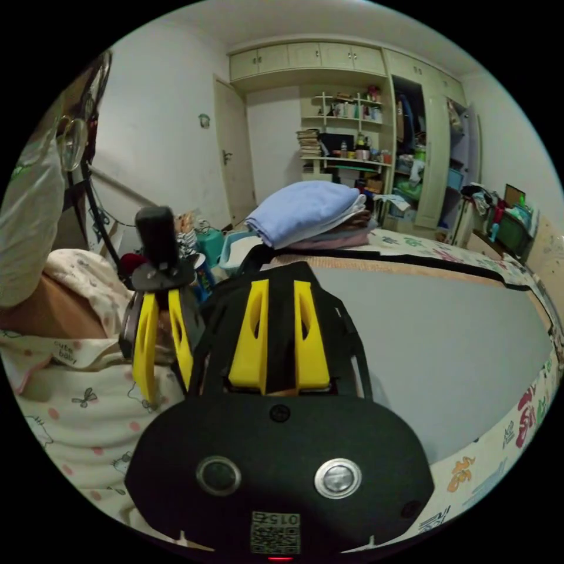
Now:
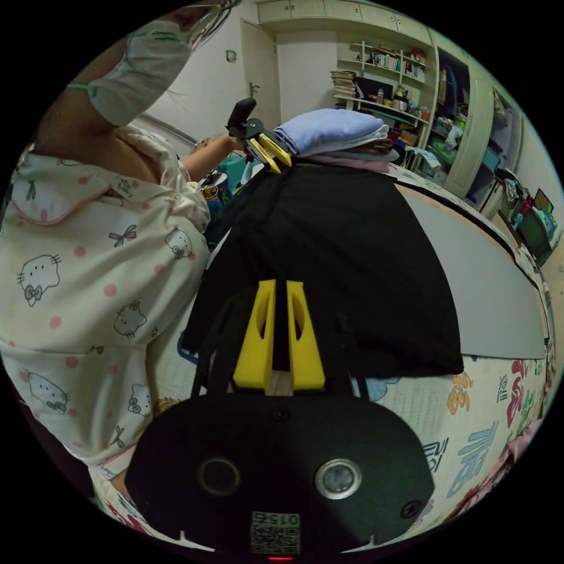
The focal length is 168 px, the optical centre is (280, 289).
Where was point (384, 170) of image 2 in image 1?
[364, 242]
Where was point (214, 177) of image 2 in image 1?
[192, 258]
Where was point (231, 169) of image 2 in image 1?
[210, 245]
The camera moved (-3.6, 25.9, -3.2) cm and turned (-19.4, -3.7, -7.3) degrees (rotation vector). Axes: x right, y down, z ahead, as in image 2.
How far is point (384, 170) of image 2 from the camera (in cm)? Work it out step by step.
In image 1: (364, 242)
Lens distortion: too large to triangulate
Estimated depth: about 79.0 cm
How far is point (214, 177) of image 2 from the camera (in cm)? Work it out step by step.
In image 1: (192, 258)
Lens distortion: too large to triangulate
Estimated depth: about 164.5 cm
